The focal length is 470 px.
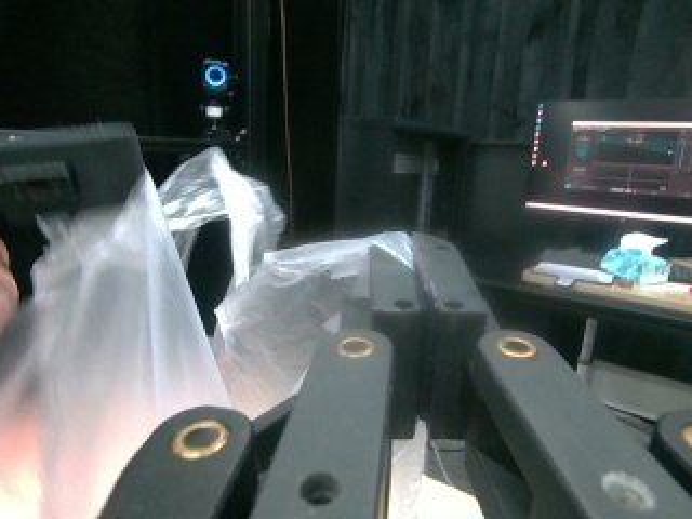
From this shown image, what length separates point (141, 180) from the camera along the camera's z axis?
15.5 cm

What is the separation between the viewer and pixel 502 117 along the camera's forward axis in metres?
1.926

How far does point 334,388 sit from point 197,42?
59.23 inches

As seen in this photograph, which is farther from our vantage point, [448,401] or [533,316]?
[533,316]

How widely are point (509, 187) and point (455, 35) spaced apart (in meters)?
0.710

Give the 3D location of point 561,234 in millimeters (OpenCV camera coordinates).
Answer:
(827, -96, 1760)

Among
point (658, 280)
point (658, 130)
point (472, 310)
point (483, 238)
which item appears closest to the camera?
point (472, 310)

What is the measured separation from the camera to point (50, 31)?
3.651ft

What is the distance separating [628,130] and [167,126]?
1.331m

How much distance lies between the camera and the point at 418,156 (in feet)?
6.714

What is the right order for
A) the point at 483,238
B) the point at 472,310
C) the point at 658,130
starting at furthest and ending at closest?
the point at 483,238, the point at 658,130, the point at 472,310

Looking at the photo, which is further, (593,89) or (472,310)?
(593,89)

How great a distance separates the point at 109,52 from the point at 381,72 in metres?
1.343

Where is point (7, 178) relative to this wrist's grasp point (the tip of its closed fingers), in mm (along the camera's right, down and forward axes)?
(-113, -30, 30)

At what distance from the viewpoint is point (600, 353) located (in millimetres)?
1495

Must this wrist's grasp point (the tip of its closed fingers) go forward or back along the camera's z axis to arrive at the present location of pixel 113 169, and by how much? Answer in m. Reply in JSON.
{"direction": "forward", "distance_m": 0.039}

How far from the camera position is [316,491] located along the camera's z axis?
0.049 metres

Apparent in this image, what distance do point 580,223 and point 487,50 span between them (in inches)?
32.48

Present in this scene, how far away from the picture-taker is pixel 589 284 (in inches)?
43.68

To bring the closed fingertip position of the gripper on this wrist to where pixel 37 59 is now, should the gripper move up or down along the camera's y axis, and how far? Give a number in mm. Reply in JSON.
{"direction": "up", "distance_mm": 461}

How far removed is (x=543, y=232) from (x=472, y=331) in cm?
189.6

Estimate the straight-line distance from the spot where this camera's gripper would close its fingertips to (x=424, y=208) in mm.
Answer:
2014

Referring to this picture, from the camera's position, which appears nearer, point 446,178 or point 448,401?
point 448,401

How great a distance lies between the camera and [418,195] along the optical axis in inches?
82.52

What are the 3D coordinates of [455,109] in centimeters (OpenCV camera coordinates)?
(48.3, -66.2, 204.5)

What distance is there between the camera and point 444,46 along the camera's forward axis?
204.0 cm

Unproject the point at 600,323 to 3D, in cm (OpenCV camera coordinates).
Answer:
(82.9, 20.8, 148.5)
